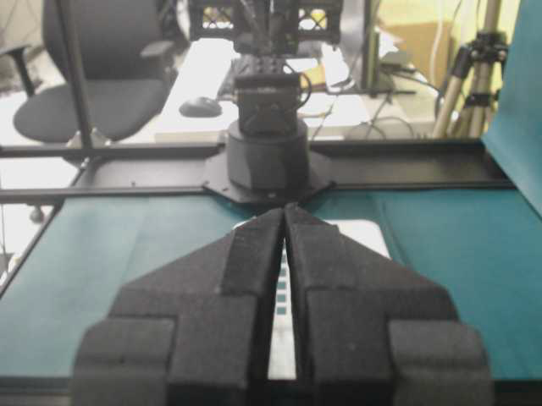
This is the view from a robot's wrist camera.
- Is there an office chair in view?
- Yes
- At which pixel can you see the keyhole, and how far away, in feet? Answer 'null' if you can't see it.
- null
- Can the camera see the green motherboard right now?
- No
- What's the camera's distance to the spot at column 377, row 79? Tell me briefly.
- 4.6 ft, roughly.
